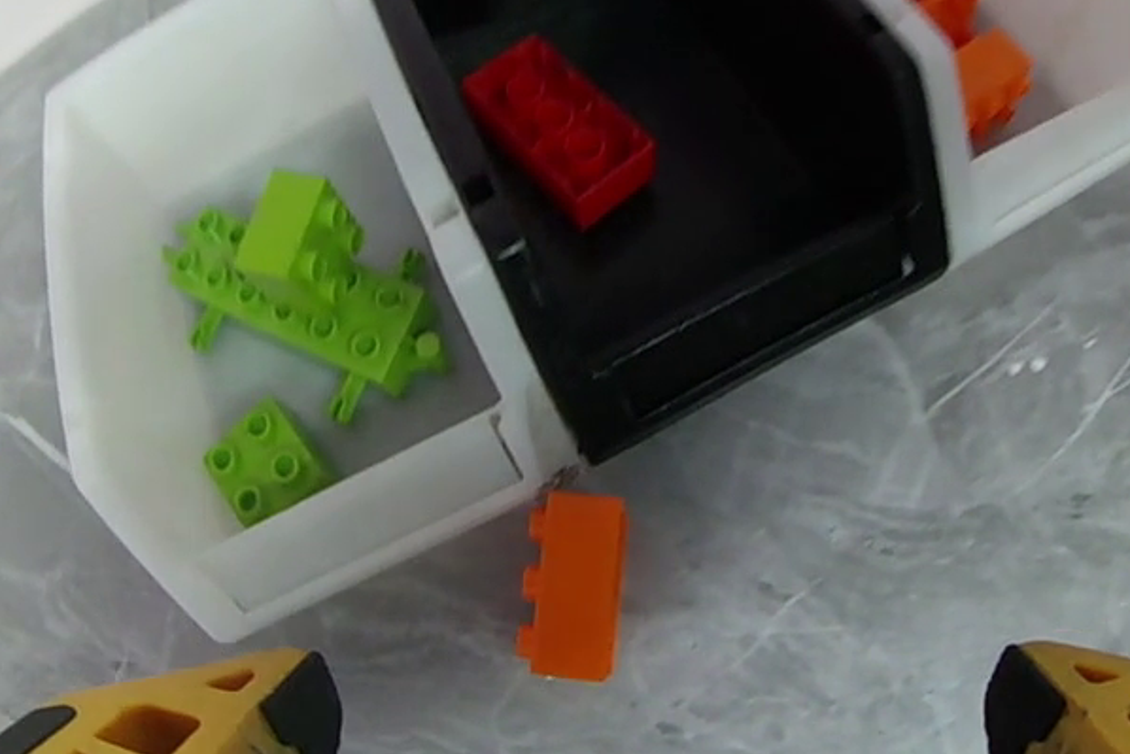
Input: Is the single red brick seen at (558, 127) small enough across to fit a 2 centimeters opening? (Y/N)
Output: N.
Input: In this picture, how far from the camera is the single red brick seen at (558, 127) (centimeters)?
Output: 25.4
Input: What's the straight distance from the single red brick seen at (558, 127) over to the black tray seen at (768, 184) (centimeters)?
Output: 7.3
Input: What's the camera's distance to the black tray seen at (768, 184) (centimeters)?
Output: 26.6
